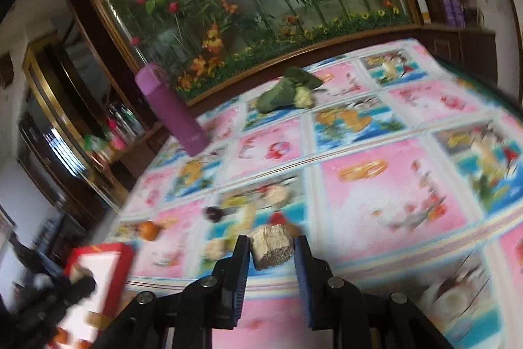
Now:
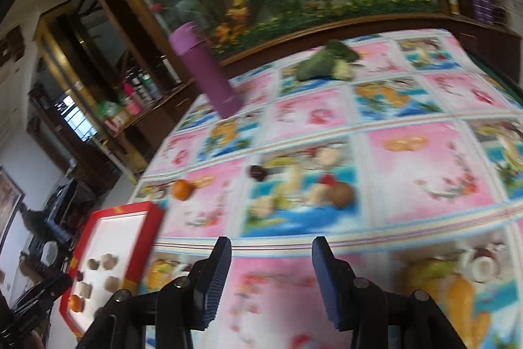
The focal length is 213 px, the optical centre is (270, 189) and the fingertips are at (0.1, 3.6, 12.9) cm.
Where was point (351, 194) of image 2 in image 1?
[299, 233]
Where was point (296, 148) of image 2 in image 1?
[251, 186]
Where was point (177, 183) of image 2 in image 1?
[146, 225]
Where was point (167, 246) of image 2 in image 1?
[137, 285]
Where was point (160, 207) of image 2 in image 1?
[130, 247]
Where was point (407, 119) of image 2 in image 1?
[366, 143]
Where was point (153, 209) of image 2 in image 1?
[125, 249]
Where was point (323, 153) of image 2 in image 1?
[273, 191]
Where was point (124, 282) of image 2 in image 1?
[101, 317]
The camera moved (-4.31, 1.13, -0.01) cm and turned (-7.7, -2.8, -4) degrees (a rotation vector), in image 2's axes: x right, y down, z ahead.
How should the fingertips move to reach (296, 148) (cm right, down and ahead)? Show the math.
Same point in image 1: (251, 186)
Lens distortion: small
Without the rotation = (251, 186) rotated by (7.7, 2.8, 4) degrees = (263, 156)
Shift in x = 263 − 296 = -33 px
Pixels from centre = 263 − 270 = -7 px
Depth = (focal length × move right − pixels from centre × move ahead) ÷ shift = (213 × (-4.31) − (-7) × (-0.01)) ÷ (-33) = (-918.03 − 0.07) ÷ (-33) = -918.1 ÷ (-33) = 27.8 cm
Right of the camera = (x − centre x) × depth ÷ focal length = (296 − 270) × 27.8 ÷ 213 = 3.4 cm
Down from the camera = (y − centre y) × depth ÷ focal length = (148 − 189) × 27.8 ÷ 213 = -5.4 cm
Offset = (right, down, depth) − fingertips = (3.4, -5.4, 27.8) − (0.1, 3.6, 12.9) = (3.3, -9.0, 14.9) cm
Is that point where the fingertips would close? no
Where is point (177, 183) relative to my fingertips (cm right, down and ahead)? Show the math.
Same point in image 1: (146, 225)
Lens distortion: too large to triangulate
Depth by eye ≈ 29.5 cm
Right of the camera ≈ -13.8 cm
Down from the camera ≈ -0.8 cm
Offset = (right, down, depth) − fingertips = (-13.8, -0.8, 29.5) − (0.1, 3.6, 12.9) = (-13.9, -4.4, 16.6) cm
Is that point where the fingertips would close? no
